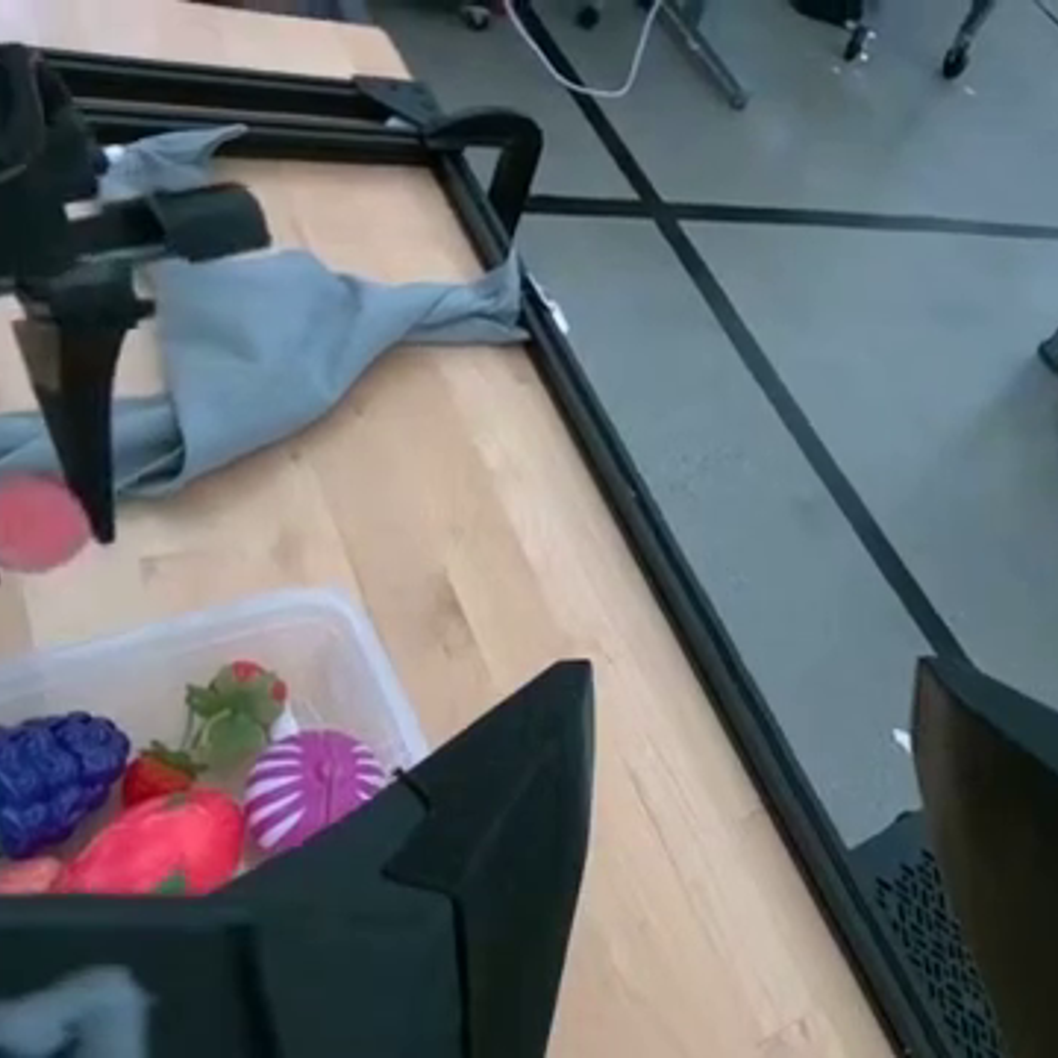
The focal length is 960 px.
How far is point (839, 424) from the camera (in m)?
2.173
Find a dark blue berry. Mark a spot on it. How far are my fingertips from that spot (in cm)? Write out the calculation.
Where the fingertips would meet: at (750, 697), depth ~ 10.9 cm
Dark blue berry: at (33, 777), depth ~ 33.4 cm
Forward = object depth - fingertip depth = 33.4 - 10.9 = 22.5 cm
Right of the fingertips ~ -23.1 cm
Down from the fingertips ~ 6.7 cm
Total distance = sqrt(forward**2 + right**2 + down**2) = sqrt(22.5**2 + (-23.1)**2 + 6.7**2) = 32.9 cm
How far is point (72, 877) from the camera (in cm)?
32.4
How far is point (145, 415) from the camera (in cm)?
46.2
